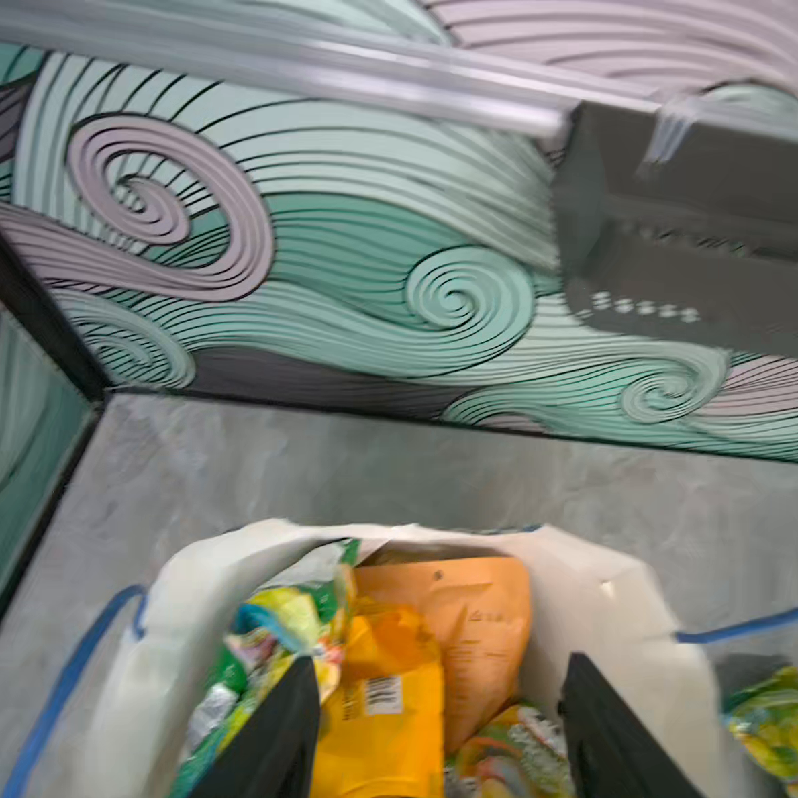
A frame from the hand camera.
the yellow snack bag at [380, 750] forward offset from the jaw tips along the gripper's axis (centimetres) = 9.3
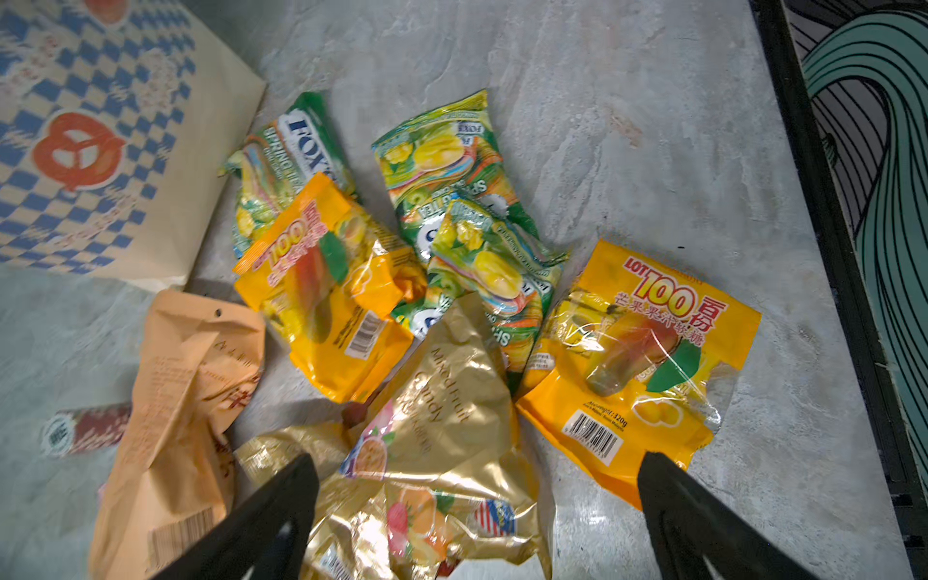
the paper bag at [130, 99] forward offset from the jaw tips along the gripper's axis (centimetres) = 23.6
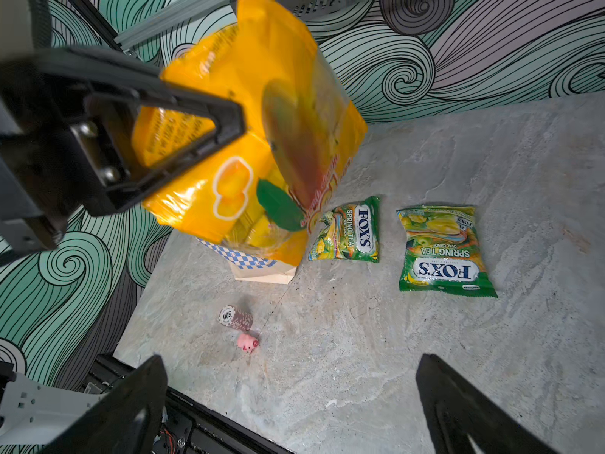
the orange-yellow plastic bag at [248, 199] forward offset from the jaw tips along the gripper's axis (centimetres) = 7.9
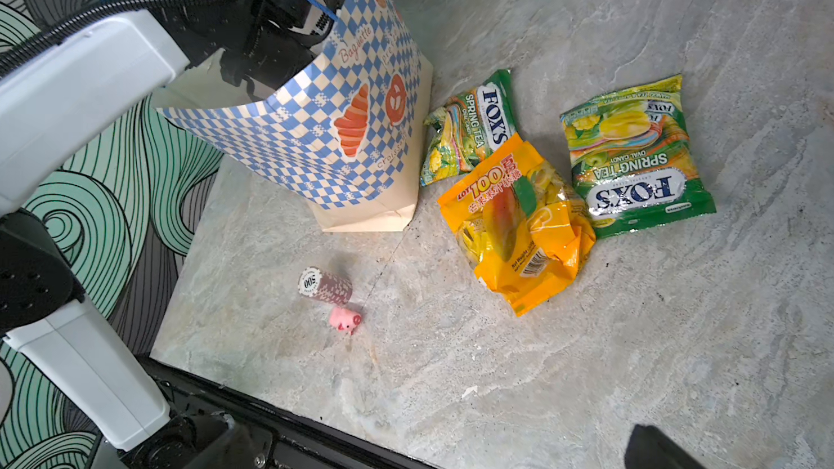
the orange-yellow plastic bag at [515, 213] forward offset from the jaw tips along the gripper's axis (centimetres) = 31.9
